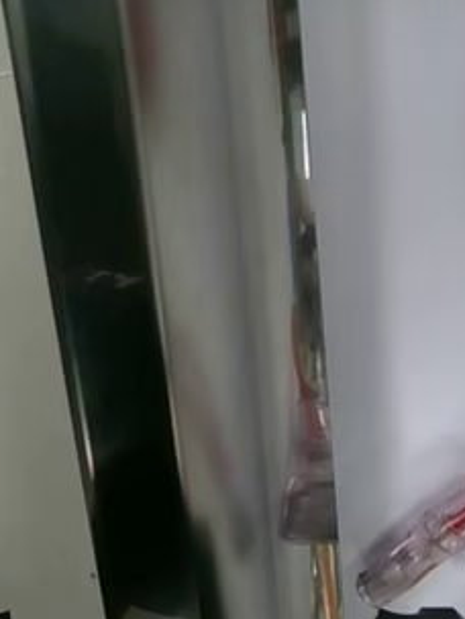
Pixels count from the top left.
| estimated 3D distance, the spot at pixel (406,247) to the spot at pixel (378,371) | 0.7 inches |
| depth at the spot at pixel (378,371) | 4.4 inches |
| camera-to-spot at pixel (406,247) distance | 4.1 inches |
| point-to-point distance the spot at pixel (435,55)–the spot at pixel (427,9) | 0.2 inches |
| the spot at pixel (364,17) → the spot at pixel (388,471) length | 2.5 inches |
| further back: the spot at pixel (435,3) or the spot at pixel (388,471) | The spot at pixel (388,471) |
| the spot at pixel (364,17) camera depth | 3.7 inches |
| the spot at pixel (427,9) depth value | 3.6 inches |
